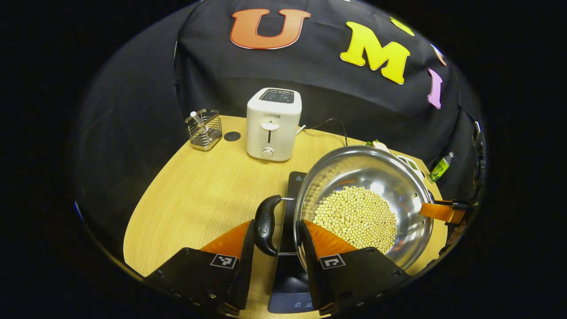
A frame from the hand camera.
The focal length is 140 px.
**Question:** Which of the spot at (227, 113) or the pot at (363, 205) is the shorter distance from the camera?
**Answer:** the pot at (363, 205)

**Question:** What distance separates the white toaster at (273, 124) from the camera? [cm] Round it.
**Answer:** 28 centimeters

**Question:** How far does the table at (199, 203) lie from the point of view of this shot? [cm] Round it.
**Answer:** 24 centimeters

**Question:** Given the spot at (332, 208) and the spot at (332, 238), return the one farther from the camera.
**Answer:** the spot at (332, 208)

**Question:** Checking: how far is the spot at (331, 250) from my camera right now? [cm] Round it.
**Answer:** 8 centimeters

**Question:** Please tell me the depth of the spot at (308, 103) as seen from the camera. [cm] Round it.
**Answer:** 53 centimeters

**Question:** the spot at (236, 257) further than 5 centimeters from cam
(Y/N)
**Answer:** Y

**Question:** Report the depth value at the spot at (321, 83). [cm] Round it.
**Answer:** 47 centimeters

